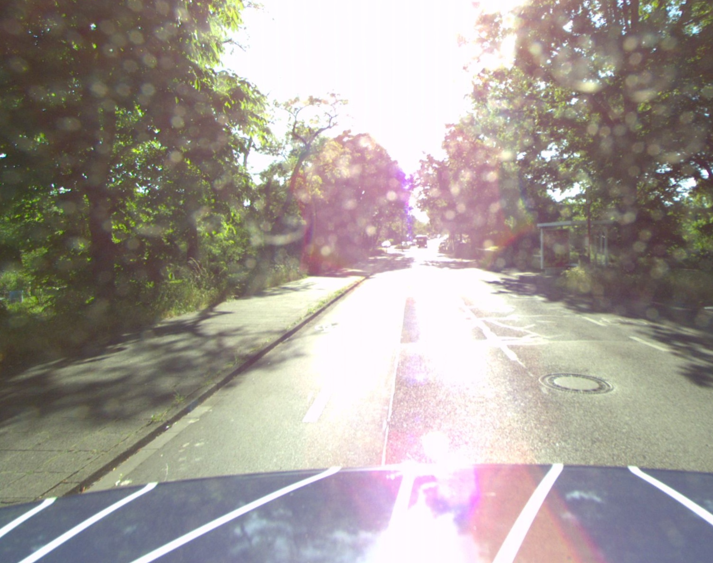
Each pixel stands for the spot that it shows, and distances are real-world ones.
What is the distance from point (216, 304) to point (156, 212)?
10.2 ft

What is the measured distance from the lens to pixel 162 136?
7.20 meters

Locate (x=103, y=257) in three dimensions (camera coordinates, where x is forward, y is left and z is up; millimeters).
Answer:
(10099, 5317, 572)

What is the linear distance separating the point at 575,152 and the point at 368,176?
941 inches

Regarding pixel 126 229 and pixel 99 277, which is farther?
pixel 126 229

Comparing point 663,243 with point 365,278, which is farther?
point 663,243

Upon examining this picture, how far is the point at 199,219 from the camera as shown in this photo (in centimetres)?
1181

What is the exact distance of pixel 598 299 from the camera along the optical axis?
37.3 feet

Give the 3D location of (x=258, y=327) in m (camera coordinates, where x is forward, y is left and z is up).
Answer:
(9.09, 1.86, -0.88)

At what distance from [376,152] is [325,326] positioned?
3551 centimetres

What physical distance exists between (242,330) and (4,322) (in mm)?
3519

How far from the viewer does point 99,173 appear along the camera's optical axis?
9.78 meters

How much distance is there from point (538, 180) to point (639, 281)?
1492cm

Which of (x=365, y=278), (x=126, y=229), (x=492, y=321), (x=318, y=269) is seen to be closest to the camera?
(x=492, y=321)

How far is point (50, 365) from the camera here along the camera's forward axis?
6.65m

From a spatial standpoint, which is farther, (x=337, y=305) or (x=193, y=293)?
(x=337, y=305)

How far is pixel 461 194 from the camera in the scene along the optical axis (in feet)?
147

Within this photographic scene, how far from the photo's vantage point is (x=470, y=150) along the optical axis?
89.5 ft

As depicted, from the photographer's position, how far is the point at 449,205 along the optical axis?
153 feet

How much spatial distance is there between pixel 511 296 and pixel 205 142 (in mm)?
9276

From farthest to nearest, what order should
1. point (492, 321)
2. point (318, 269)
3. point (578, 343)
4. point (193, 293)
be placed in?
point (318, 269) → point (193, 293) → point (492, 321) → point (578, 343)

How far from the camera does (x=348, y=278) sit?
2054cm

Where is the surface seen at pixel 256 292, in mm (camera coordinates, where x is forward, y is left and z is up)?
(14439, 3050, -302)
